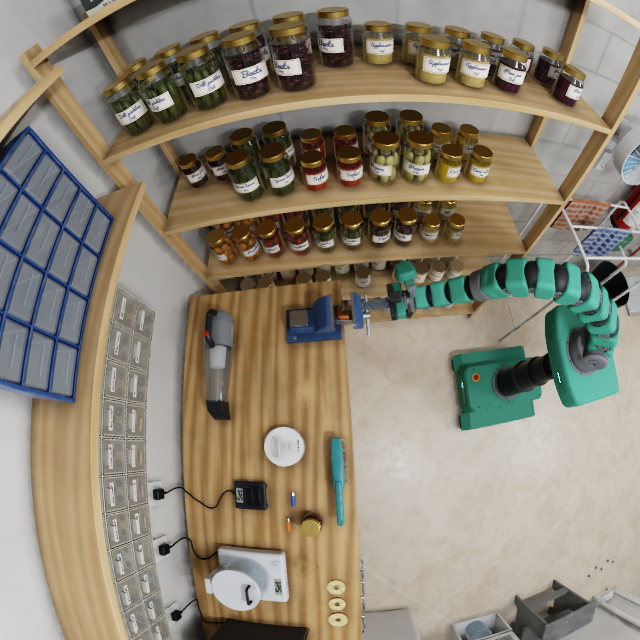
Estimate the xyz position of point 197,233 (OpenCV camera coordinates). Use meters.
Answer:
(-0.577, -0.408, 1.321)

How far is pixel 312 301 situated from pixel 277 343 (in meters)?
0.197

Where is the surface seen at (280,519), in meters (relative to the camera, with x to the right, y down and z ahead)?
(-0.130, 0.654, 0.848)

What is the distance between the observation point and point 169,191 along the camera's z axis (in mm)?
1059

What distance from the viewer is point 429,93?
50.7cm

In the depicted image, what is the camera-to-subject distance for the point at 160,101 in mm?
504

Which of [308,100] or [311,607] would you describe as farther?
[311,607]

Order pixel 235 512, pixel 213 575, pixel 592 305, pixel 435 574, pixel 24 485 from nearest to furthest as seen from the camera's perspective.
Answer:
1. pixel 24 485
2. pixel 592 305
3. pixel 213 575
4. pixel 235 512
5. pixel 435 574

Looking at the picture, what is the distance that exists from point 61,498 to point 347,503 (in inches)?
31.32

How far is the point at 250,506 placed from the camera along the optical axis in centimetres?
85.3

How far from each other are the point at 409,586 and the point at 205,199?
231.7cm

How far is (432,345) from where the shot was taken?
1.870 m

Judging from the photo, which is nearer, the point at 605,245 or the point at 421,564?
the point at 605,245

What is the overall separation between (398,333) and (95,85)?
1.981m

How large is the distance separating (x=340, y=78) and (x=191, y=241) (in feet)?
3.163

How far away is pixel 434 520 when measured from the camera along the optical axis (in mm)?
1486

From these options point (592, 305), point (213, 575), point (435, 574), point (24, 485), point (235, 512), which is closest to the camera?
point (24, 485)

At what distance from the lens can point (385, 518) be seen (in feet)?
5.030

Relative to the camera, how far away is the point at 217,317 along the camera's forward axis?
100.8 cm

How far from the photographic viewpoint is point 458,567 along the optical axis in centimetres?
133.8

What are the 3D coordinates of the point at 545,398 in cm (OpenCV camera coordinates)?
(153.6, 53.5, 163.7)

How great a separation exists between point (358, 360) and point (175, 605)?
163.3 centimetres

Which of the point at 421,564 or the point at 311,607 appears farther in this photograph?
the point at 421,564
